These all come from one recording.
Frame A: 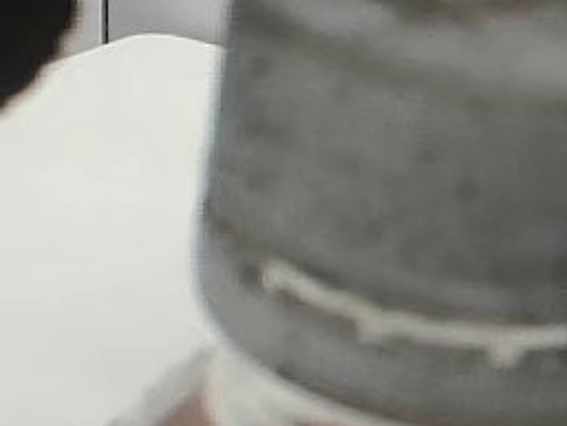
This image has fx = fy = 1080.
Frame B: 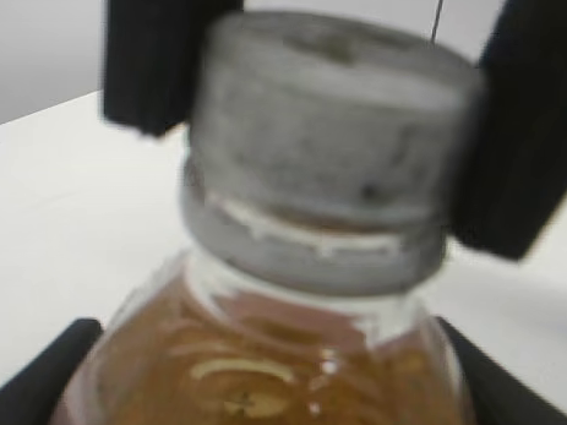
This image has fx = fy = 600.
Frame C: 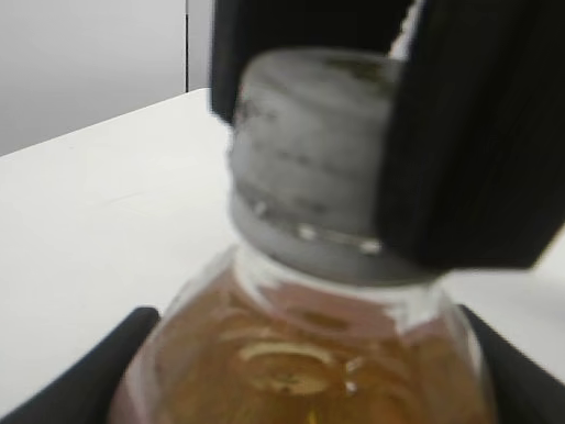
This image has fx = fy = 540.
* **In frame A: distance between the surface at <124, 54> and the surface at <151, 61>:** 1.8 cm
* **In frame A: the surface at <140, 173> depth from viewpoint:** 48.1 cm
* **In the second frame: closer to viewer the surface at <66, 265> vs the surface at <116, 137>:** the surface at <66, 265>
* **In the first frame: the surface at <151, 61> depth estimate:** 61.5 cm
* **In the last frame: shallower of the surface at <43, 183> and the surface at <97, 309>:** the surface at <97, 309>
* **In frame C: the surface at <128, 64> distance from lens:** 64.2 cm
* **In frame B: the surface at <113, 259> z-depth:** 33.8 cm
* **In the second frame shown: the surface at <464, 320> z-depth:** 31.4 cm
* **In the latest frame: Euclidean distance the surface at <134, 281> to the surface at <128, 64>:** 40.3 cm
